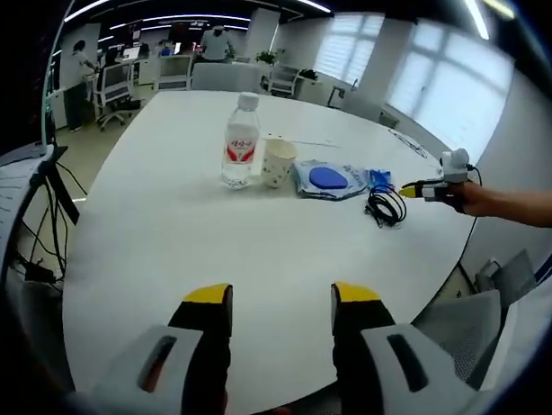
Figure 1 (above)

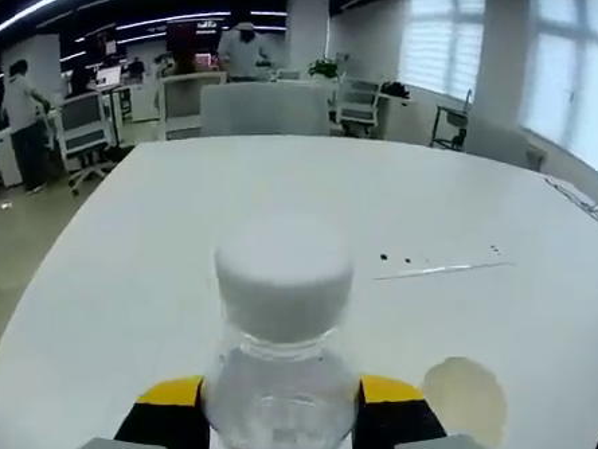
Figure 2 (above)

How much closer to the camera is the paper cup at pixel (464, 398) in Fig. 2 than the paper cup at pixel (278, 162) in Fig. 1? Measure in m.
0.216 m
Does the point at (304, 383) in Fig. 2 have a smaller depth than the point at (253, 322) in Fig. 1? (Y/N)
Y
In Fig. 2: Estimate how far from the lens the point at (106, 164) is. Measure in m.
about 2.408 m
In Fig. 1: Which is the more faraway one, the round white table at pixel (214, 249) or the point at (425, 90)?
the point at (425, 90)
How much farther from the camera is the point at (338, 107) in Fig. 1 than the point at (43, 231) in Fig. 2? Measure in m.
1.271 m
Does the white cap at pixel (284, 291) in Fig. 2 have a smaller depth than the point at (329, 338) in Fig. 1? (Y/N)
Y
